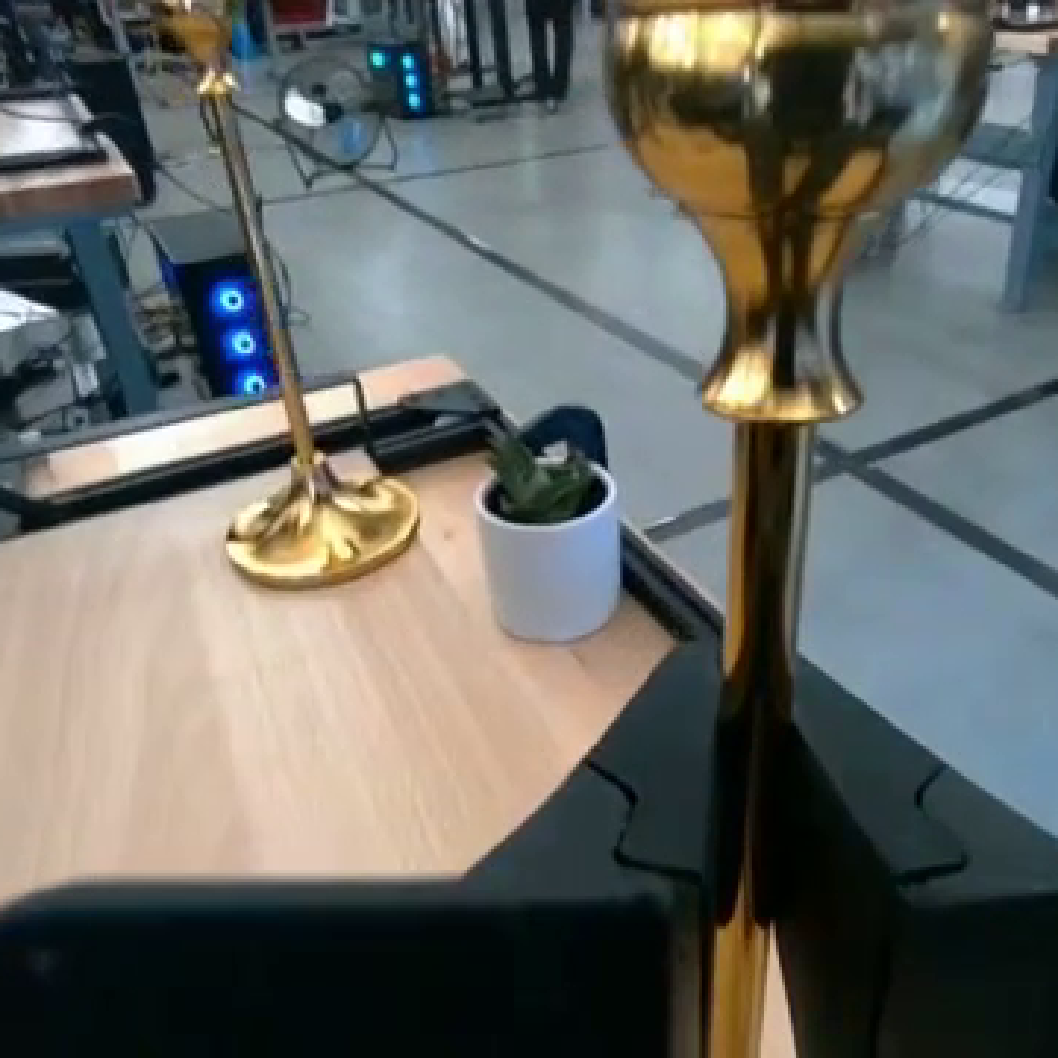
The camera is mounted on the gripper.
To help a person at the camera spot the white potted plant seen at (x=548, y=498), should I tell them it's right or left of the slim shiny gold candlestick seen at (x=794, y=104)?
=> left
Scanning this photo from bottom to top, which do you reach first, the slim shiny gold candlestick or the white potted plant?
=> the white potted plant
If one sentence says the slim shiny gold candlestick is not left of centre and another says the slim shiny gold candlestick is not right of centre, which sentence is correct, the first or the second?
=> the first
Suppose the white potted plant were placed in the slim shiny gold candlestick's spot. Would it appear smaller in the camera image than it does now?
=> no
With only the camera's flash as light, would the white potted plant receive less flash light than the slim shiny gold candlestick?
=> yes
